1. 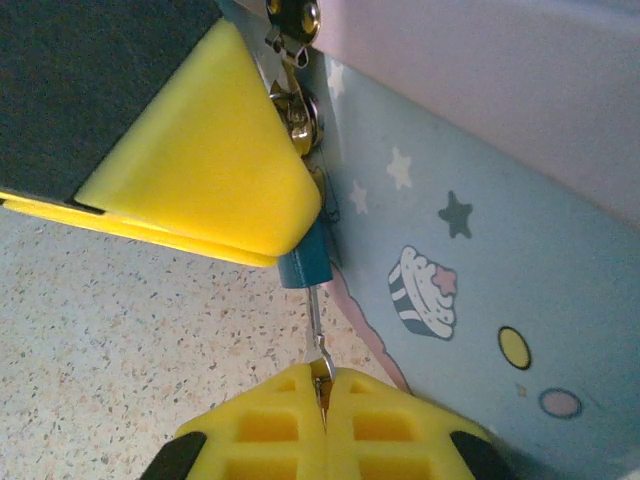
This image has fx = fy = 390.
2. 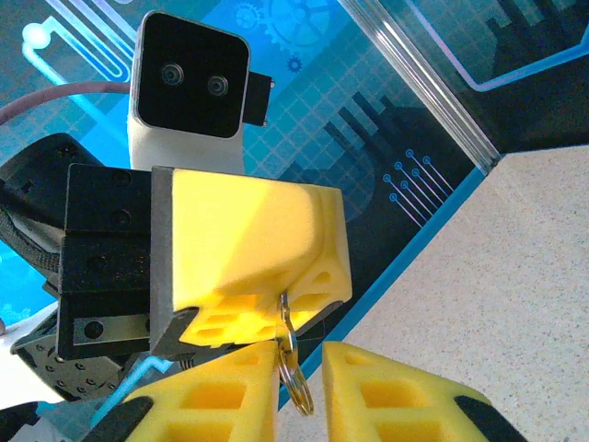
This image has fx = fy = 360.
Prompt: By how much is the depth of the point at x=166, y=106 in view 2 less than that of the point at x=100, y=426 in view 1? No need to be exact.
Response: 4 cm

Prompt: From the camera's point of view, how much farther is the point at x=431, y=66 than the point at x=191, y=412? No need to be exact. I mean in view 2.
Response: About 67 cm

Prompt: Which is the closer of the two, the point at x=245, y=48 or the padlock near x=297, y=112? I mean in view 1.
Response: The point at x=245, y=48

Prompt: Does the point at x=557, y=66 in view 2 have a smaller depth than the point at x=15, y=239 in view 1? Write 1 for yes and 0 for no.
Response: 0

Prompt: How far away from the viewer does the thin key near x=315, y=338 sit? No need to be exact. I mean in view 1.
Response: About 9 cm

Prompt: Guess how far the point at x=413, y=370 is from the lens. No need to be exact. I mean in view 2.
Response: About 7 cm

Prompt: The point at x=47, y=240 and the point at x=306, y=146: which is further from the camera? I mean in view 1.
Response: The point at x=47, y=240

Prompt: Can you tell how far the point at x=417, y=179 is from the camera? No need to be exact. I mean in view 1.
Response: About 6 cm

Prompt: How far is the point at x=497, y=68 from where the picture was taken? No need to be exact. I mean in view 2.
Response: About 62 cm

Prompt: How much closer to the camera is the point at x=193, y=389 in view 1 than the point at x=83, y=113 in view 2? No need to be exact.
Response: 45 cm

